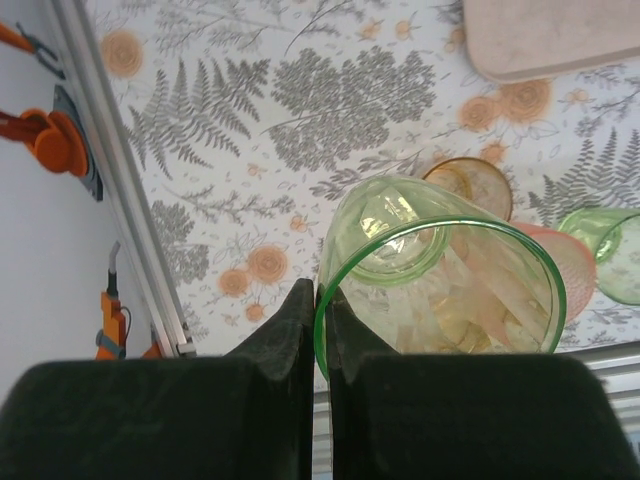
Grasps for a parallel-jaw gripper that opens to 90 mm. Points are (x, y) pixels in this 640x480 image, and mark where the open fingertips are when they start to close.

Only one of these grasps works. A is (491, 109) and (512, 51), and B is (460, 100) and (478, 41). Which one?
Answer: A

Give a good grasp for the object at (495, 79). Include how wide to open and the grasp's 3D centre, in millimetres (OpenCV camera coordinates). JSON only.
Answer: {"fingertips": [[494, 97], [506, 62]], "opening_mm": 29, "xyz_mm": [159, -139, 336]}

